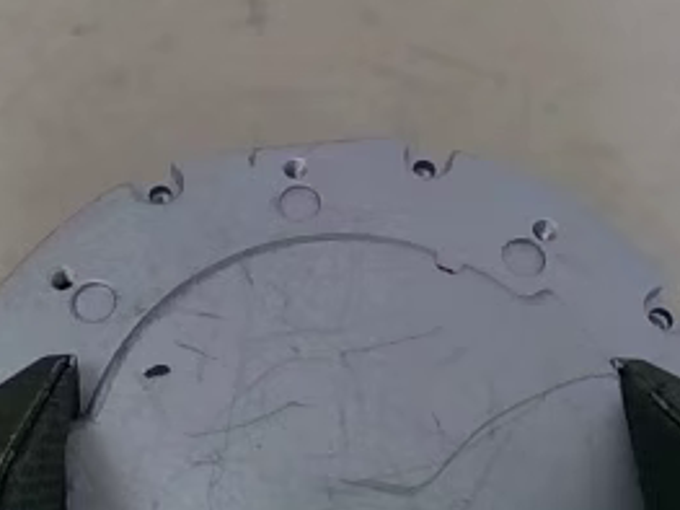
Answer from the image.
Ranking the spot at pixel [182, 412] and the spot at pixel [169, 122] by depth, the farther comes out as the spot at pixel [169, 122].
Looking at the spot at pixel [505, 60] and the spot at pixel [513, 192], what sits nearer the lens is the spot at pixel [513, 192].
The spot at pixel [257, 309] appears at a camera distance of 0.106 metres.
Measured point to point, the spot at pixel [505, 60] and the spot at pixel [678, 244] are 0.039 metres apart.
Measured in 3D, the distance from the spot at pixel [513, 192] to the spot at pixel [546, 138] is 0.042 metres.
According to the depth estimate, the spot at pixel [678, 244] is 0.151 metres from the camera.
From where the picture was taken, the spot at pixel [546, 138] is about 0.158 metres away.
